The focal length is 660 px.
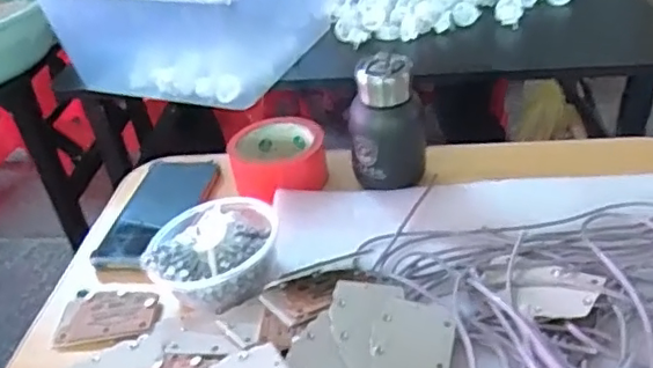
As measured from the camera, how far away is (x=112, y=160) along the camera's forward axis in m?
1.02

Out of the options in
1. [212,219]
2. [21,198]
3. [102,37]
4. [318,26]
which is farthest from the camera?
[21,198]

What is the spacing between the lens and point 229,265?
523mm

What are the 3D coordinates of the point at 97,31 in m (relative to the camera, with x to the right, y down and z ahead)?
(-0.275, -0.183, 0.792)

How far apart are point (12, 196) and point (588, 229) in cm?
180.0

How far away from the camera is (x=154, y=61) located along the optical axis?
0.82m

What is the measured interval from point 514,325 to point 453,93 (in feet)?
3.09

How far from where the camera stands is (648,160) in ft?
2.04

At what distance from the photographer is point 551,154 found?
2.131ft

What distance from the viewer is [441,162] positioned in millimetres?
658

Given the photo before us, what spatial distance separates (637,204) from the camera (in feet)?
1.86

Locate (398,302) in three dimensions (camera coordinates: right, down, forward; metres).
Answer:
(0.053, 0.087, 0.483)

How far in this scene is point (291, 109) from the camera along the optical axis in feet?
4.95

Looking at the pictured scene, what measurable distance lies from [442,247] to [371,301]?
3.85 inches

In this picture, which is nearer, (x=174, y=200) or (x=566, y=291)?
(x=566, y=291)

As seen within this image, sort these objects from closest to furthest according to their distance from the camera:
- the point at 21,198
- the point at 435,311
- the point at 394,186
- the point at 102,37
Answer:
the point at 435,311 → the point at 394,186 → the point at 102,37 → the point at 21,198

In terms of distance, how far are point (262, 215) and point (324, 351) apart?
0.14 m

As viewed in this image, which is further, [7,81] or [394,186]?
[7,81]

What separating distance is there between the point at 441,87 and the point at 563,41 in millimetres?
458

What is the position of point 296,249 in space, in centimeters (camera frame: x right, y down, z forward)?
(-2.6, 5.7, 57.6)

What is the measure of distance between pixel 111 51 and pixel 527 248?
567 mm

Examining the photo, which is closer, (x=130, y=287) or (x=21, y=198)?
(x=130, y=287)

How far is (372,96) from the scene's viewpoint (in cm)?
61.0
